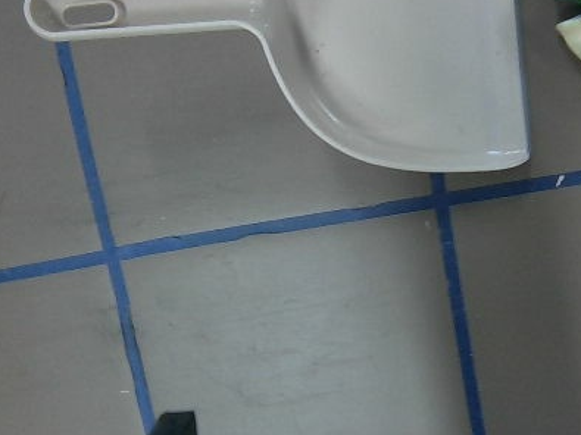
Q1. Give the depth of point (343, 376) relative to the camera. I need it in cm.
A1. ~49.2 centimeters

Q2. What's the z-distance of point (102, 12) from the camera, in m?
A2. ~0.416 meters

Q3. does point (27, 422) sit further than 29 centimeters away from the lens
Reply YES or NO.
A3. YES

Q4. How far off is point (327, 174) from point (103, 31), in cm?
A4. ~16.8 centimeters

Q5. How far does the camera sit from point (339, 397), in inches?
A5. ~19.5 inches

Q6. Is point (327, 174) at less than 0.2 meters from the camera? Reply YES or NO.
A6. NO

